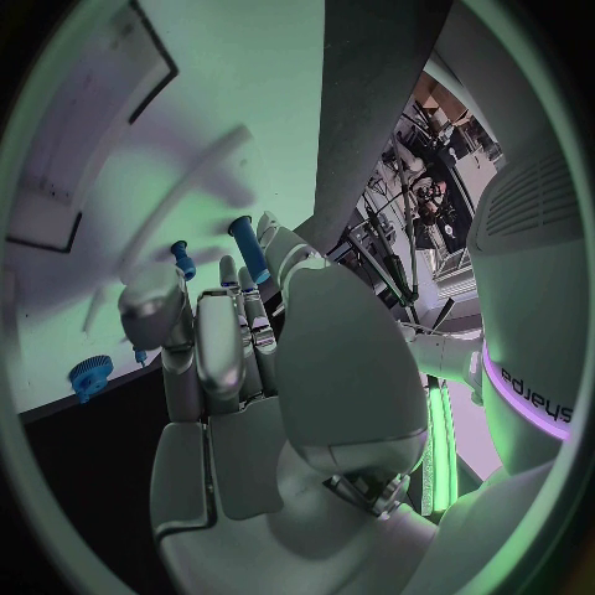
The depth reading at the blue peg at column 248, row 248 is twelve centimetres.
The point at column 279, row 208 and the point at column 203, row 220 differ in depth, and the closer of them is the point at column 203, row 220.
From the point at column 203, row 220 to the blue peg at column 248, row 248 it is four centimetres.
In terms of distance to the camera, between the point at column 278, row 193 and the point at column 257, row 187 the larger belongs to the point at column 278, row 193.
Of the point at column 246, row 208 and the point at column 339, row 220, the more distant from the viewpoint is the point at column 339, row 220.
